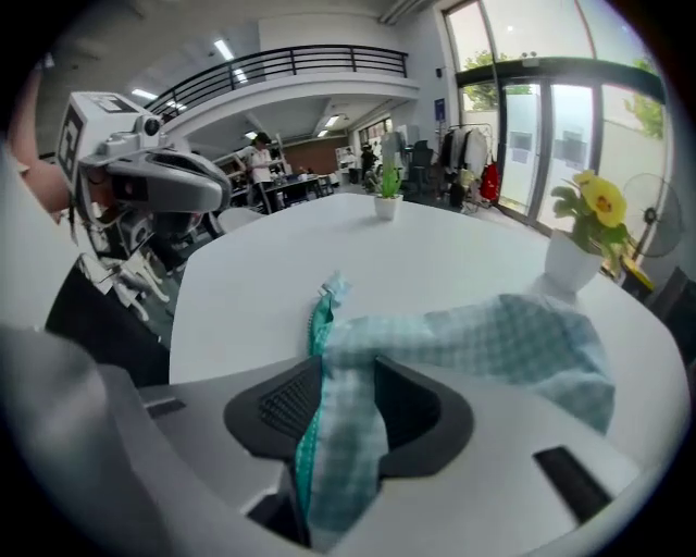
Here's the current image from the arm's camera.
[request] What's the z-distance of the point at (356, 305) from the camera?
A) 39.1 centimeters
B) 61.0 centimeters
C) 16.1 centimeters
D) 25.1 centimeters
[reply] C
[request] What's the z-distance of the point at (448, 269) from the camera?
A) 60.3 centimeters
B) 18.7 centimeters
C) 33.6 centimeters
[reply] B
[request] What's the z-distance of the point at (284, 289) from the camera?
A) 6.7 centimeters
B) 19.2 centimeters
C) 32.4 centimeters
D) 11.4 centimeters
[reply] B
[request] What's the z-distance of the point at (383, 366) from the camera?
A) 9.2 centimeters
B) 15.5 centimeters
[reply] A
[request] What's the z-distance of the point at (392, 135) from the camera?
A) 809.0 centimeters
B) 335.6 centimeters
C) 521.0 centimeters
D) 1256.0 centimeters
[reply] B
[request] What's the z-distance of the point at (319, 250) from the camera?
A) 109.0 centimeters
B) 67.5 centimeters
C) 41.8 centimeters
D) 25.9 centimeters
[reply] D
